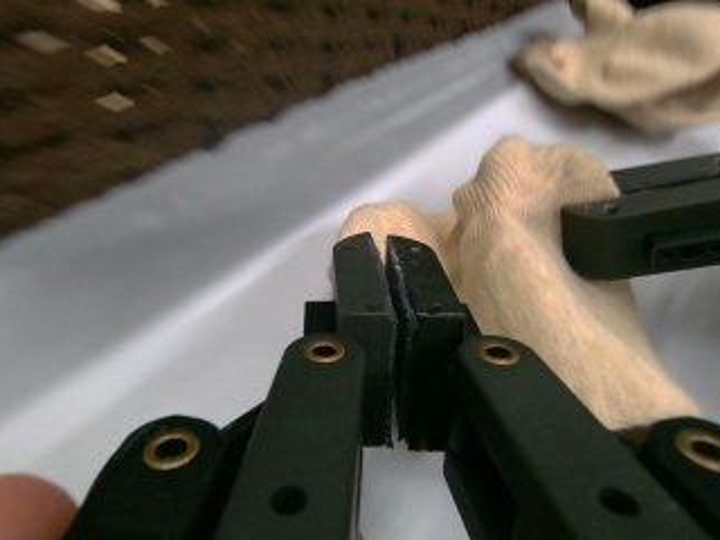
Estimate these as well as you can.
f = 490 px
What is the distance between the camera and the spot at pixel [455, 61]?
0.236 m
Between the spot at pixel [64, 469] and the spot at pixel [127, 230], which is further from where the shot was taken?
the spot at pixel [127, 230]
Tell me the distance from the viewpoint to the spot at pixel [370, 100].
0.197 m
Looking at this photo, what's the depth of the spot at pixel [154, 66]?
0.117 m
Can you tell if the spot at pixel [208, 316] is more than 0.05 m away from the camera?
yes
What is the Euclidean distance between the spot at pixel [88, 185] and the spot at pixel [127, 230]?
0.015 m
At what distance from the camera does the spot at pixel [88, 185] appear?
0.122 m
